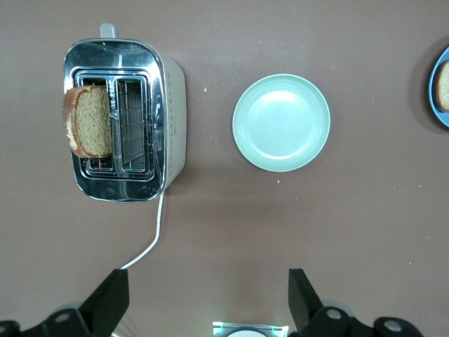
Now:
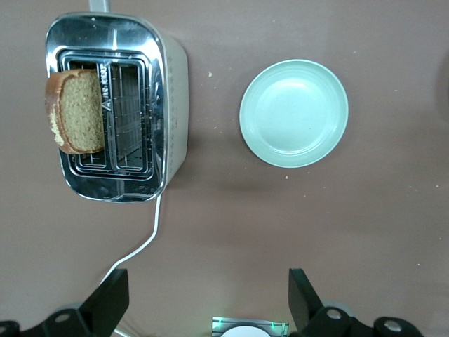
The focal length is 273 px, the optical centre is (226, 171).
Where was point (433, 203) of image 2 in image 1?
[418, 202]
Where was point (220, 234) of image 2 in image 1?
[219, 238]
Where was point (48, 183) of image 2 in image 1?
[58, 193]
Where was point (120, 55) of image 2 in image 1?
[125, 72]
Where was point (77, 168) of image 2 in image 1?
[87, 171]
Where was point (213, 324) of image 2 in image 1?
[214, 329]
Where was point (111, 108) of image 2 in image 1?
[117, 117]
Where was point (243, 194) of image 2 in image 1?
[239, 199]
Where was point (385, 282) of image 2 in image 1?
[379, 282]
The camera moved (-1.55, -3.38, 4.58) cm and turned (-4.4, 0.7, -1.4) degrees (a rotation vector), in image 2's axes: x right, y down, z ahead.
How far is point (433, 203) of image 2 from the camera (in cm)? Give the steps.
Match in image 1: (418, 202)
Lens distortion: small
Corrected for the turn = (418, 202) rotated by (4.4, -0.7, 1.4) degrees = (411, 185)
Disparity in x = 411 − 433 = -22 px
Pixels from centre = 411 − 226 = 185 px
Depth = (focal length × move right − pixels from centre × move ahead) / disparity = (273 × (-1.55) − 185 × 4.58) / (-22) = (-423.15 − 847.3) / (-22) = -1270.45 / (-22) = 57.7 cm
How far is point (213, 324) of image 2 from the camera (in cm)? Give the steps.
Match in image 1: (214, 329)
Lens distortion: small
Corrected for the turn = (214, 329) rotated by (4.4, -0.7, 1.4) degrees = (208, 302)
Disparity in y = 302 − 324 = -22 px
Pixels from centre = 302 − 171 = 131 px
Depth = (focal length × move down − pixels from centre × move ahead) / disparity = (273 × (-3.38) − 131 × 4.58) / (-22) = (-922.74 − 599.98) / (-22) = -1522.72 / (-22) = 69.2 cm
